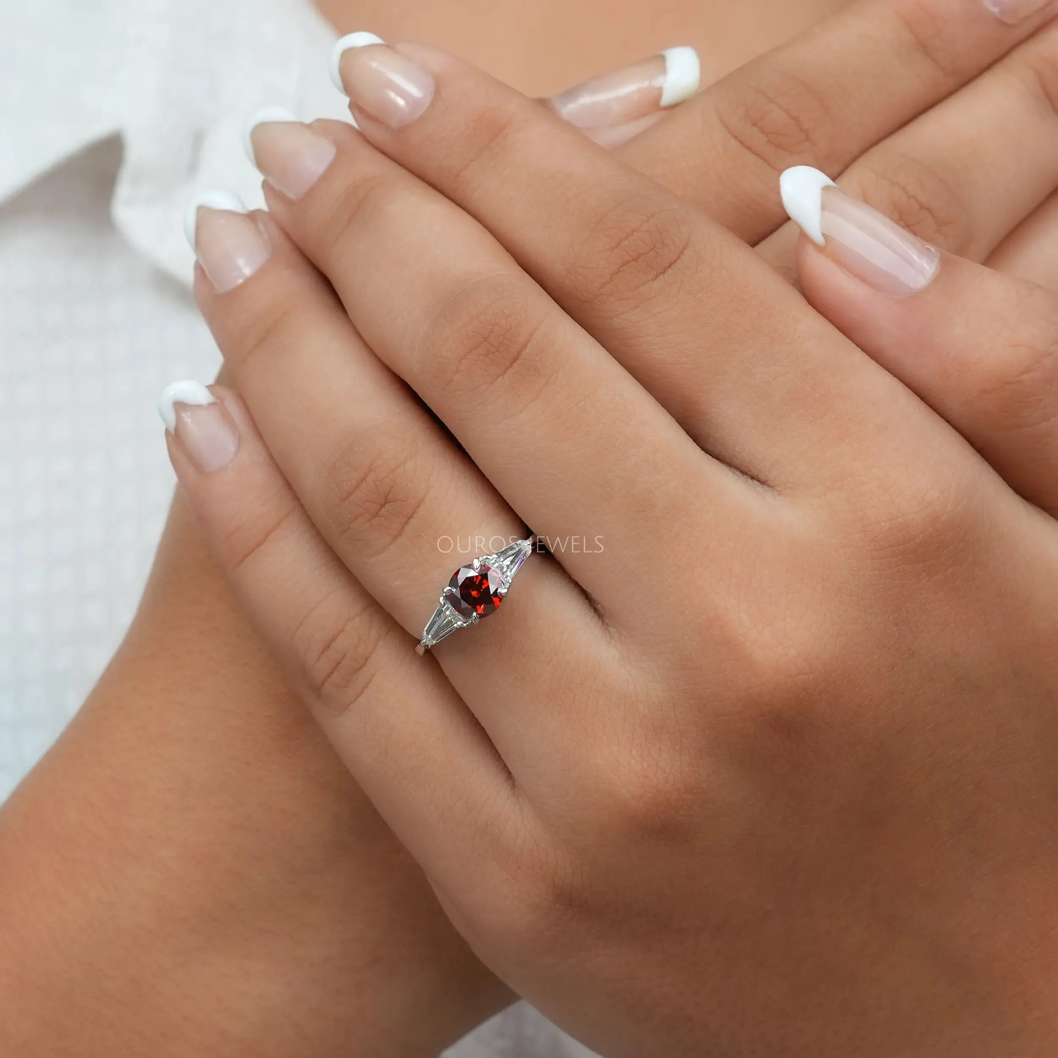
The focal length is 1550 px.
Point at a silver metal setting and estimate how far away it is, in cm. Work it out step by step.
Pixel: (450, 613)
Edges: (415, 651), (532, 536)
Apparent size = √((532 − 415)² + (651 − 536)²) = 164 px
Physical size ≈ 1.7 cm
Depth = focal length × physical size ÷ apparent size = 1550 × 1.7 ÷ 164 = 16.1 cm
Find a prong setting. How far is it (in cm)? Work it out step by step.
Pixel: (474, 593)
Edges: (416, 650), (533, 538)
Apparent size = √((533 − 416)² + (650 − 538)²) = 162 px
Physical size ≈ 1.7 cm
Depth = focal length × physical size ÷ apparent size = 1550 × 1.7 ÷ 162 = 16.3 cm
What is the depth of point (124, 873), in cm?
19.5
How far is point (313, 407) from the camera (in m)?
0.18
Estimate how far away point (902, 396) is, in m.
0.16
